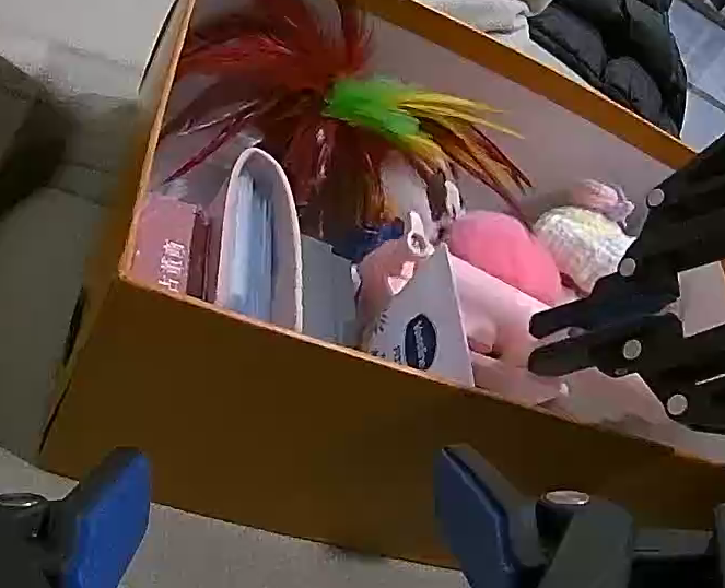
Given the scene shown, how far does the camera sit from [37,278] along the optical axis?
327mm

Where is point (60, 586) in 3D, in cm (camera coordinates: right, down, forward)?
(-3.4, 3.4, 8.5)

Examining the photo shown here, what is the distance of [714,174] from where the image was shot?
0.27m

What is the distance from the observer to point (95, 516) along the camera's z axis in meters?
0.10

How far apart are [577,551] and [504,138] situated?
348mm

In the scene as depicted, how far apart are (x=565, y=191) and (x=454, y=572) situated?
0.22 metres

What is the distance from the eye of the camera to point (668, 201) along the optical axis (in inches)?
10.71

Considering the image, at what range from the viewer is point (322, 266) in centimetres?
28.7

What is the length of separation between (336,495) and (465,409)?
6.9 centimetres

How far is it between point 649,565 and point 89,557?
0.07 meters

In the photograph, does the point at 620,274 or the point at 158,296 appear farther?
the point at 620,274

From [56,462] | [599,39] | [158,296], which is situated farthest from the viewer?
[599,39]

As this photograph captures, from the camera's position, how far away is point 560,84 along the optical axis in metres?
0.40

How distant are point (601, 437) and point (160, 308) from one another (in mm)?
141

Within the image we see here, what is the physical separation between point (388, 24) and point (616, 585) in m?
0.33

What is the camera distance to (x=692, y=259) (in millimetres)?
267

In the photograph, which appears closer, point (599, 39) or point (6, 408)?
point (6, 408)

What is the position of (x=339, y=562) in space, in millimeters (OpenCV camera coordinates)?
(-8, 105, 308)

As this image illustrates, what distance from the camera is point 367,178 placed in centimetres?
34.5

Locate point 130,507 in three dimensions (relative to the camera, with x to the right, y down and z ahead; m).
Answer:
(-0.034, 0.032, 0.116)

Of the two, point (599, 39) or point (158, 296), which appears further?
point (599, 39)

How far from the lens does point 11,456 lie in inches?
10.57

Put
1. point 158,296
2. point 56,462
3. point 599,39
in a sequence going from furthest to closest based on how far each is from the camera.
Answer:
point 599,39 > point 56,462 > point 158,296
